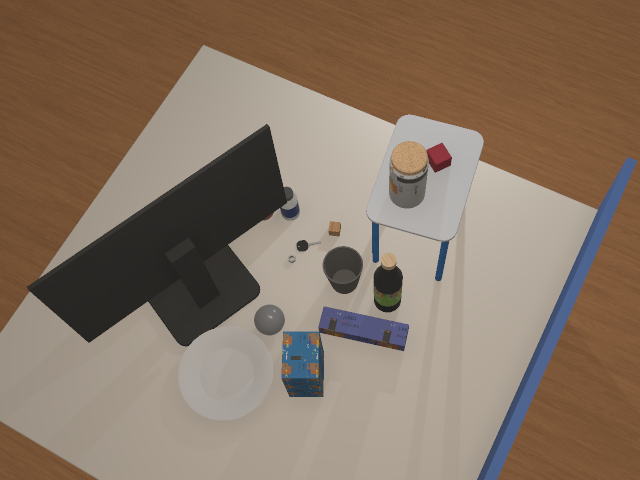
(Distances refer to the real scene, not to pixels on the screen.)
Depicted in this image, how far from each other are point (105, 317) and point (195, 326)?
9.30 inches

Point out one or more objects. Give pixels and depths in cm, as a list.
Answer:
- block (439,157): 158.2 cm
- plate (225,373): 173.5 cm

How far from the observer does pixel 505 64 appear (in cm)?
274.5

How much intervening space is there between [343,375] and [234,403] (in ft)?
0.78

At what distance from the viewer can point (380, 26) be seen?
2.84 m

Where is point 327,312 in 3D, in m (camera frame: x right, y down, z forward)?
(0.016, 0.156, 1.738)

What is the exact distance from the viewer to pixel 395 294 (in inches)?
65.94

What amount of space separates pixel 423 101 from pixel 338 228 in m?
1.02

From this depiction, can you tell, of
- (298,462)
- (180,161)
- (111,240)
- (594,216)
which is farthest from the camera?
(180,161)

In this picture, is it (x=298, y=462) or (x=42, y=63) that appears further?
(x=42, y=63)

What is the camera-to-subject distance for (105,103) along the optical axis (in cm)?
278.8

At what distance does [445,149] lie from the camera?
1589 millimetres

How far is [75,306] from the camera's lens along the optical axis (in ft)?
4.89

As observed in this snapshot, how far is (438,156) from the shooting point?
62.34 inches

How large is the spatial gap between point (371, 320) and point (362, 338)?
4.3 centimetres

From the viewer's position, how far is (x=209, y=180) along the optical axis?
57.42 inches

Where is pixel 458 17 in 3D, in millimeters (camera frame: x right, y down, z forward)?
(487, -782, 2837)

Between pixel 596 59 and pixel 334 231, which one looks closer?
pixel 334 231
